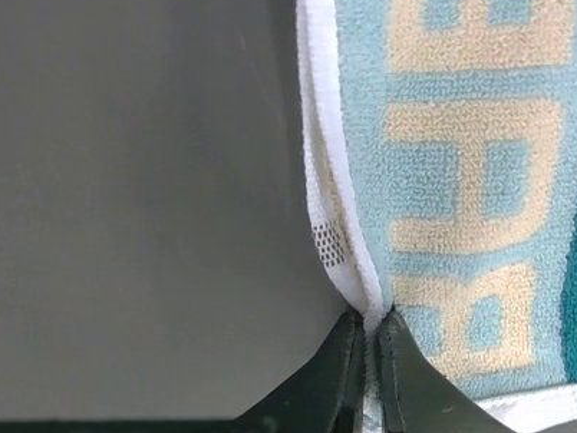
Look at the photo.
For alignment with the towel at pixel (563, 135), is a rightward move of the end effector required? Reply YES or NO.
YES.
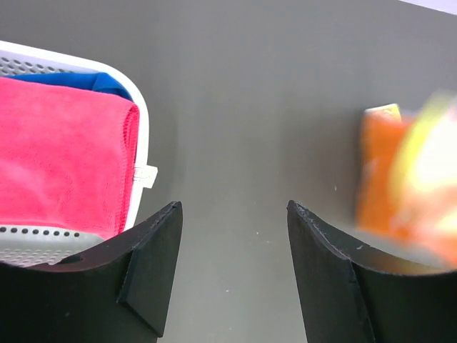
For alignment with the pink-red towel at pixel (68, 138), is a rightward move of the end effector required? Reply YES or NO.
NO.
